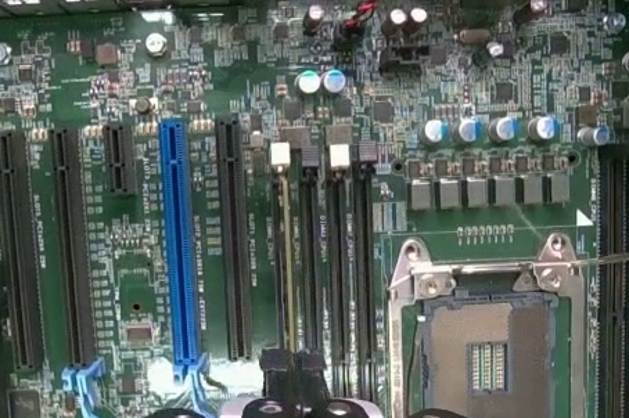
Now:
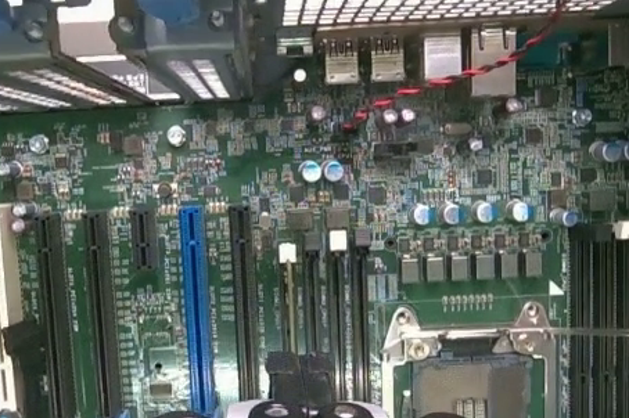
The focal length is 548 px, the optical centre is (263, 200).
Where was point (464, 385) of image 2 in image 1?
[481, 327]
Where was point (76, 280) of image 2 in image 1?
[44, 209]
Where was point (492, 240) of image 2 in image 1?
[513, 163]
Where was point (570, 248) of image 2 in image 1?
[600, 171]
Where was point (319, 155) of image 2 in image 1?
[317, 66]
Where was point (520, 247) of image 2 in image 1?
[544, 170]
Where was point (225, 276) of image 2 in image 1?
[211, 204]
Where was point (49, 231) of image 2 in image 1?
[10, 149]
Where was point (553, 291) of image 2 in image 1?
[581, 221]
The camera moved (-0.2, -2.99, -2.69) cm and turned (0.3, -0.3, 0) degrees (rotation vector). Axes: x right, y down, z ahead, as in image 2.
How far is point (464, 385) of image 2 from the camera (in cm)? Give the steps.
In image 1: (481, 327)
Lens distortion: small
With the camera's turn undone = (481, 327) rotated by (-0.3, 0.3, 0) degrees = (485, 330)
Shift in y = 330 - 385 = -55 px
Pixels from centre = 330 - 200 = 130 px
Depth = (focal length * move down - pixels from centre * move ahead) / shift = (548 * (-2.99) - 130 * (-2.69)) / (-55) = (-1638.52 - (-349.7)) / (-55) = -1288.82 / (-55) = 23.4 cm
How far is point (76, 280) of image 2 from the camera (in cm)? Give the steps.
In image 1: (44, 209)
Lens distortion: small
With the camera's turn undone = (44, 209) rotated by (-0.3, 0.3, 0) degrees = (47, 212)
Shift in y = 212 - 280 = -68 px
Pixels from centre = 212 - 200 = 12 px
Depth = (focal length * move down - pixels from centre * move ahead) / shift = (548 * (-2.99) - 12 * (-2.69)) / (-68) = (-1638.52 - (-32.28)) / (-68) = -1606.24 / (-68) = 23.6 cm
